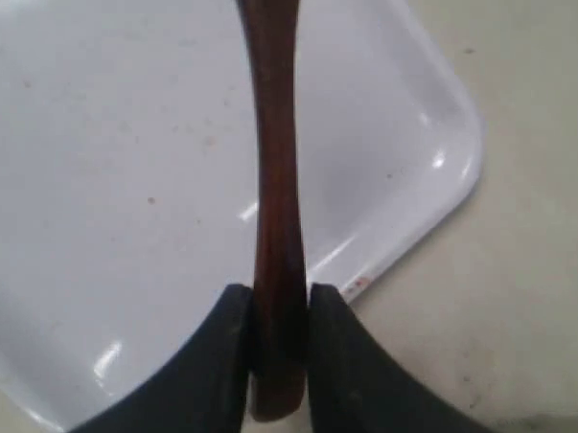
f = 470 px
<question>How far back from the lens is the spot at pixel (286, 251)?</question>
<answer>103 mm.</answer>
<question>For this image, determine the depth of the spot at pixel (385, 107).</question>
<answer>189 mm.</answer>
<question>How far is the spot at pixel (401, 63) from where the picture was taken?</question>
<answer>189 mm.</answer>
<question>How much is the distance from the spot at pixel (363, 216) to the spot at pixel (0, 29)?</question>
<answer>144 mm.</answer>
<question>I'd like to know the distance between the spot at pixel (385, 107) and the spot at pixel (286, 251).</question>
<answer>108 mm.</answer>
